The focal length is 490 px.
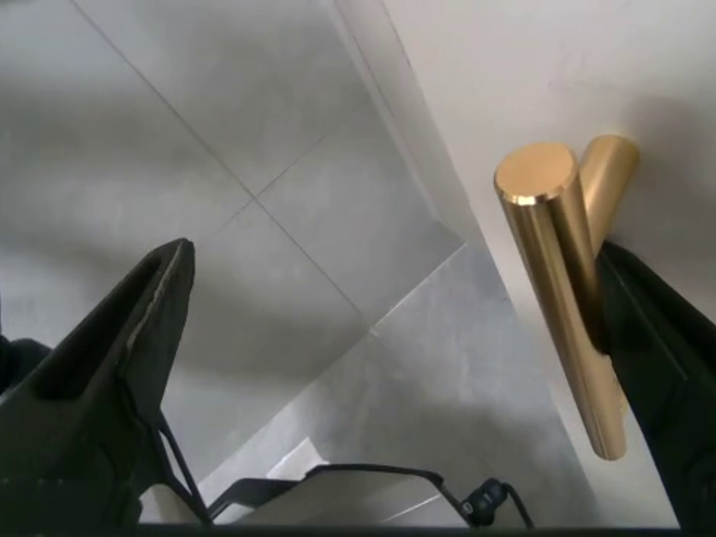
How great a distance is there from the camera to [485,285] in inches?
35.62

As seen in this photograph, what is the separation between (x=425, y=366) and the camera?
0.90 metres

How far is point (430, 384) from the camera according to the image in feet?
2.90

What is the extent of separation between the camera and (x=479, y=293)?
2.991 ft

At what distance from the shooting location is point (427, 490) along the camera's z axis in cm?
51.9

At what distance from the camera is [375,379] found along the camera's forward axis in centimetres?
95.3

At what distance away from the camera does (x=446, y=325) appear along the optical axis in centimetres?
91.1
